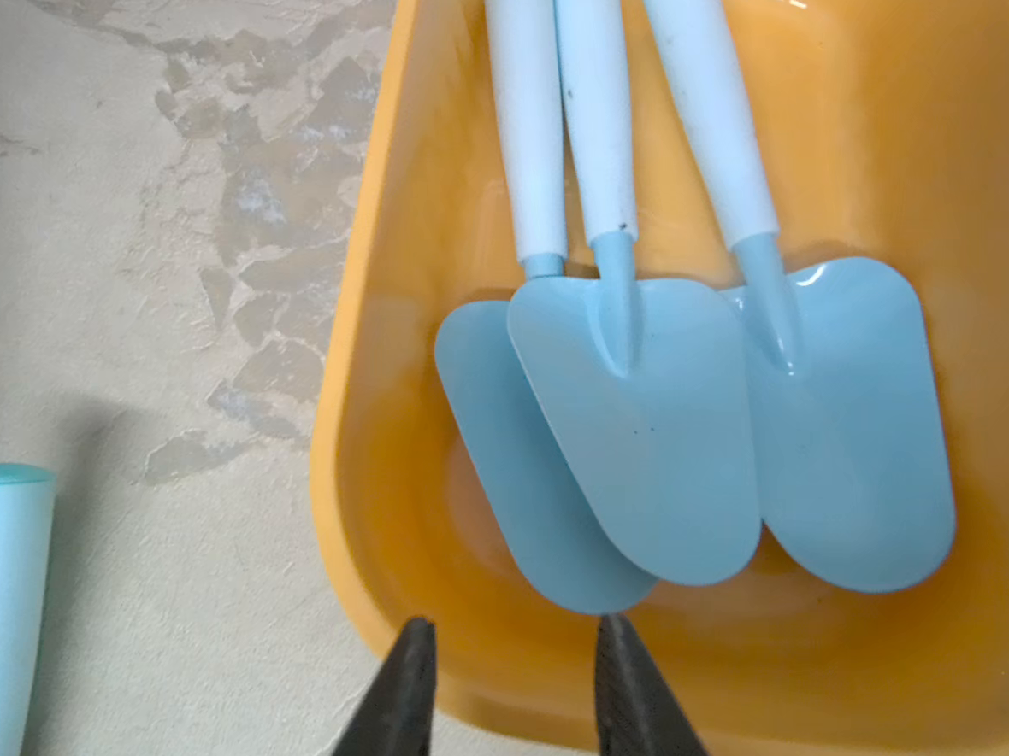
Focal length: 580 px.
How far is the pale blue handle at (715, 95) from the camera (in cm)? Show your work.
Actual size: about 2.3 cm
Edge pixels: (676, 107), (745, 87)
Size in pixels = sqrt((745 - 676)^2 + (107 - 87)^2) = 72 px
Distance from the camera = focal length * actual size / size in pixels = 580 * 2.3 / 72 = 18.5 cm
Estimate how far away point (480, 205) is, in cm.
20.5
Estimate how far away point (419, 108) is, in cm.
15.8
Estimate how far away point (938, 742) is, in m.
0.104
